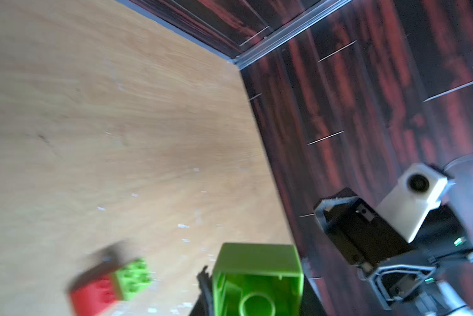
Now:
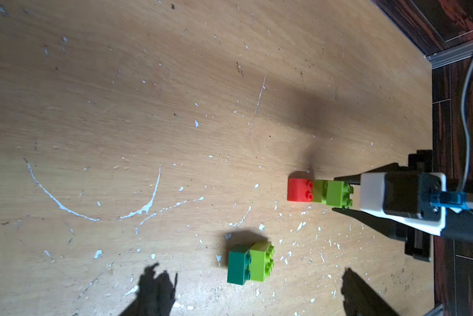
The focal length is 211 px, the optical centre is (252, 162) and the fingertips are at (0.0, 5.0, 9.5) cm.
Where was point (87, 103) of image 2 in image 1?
out of view
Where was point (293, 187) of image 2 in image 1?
[82, 301]
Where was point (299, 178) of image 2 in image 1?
[91, 283]
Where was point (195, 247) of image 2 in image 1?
out of view
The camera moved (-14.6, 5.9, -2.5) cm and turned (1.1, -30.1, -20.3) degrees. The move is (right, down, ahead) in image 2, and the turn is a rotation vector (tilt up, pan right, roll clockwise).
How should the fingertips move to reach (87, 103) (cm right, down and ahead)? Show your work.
Match in image 1: out of view, so can't triangulate
Depth by eye ≈ 19.1 cm
Right of the camera ≈ -15.0 cm
Down from the camera ≈ -5.0 cm
Offset = (right, down, depth) − fingertips = (-15.0, -5.0, 19.1) − (0.0, 5.0, 9.5) = (-15.0, -10.0, 9.6) cm
Between the fingers? no
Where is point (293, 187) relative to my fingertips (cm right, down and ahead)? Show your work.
Match in image 1: (82, 301)
Lens distortion: small
Corrected for the turn = (82, 301) rotated by (-1.1, 30.1, 20.3) degrees = (190, 237)
Disparity in x = 190 − 293 = -103 px
Pixels from centre = 190 − 252 = -62 px
Depth = (focal length × move right − pixels from centre × move ahead) ÷ disparity = (211 × (-14.6) − (-62) × (-2.5)) ÷ (-103) = (-3080.6 − 155) ÷ (-103) = -3235.6 ÷ (-103) = 31.4 cm
Right of the camera ≈ 6.0 cm
Down from the camera ≈ 3.4 cm
Offset = (right, down, depth) − fingertips = (6.0, 3.4, 31.4) − (0.0, 5.0, 9.5) = (6.0, -1.6, 21.9) cm
Between the fingers? no
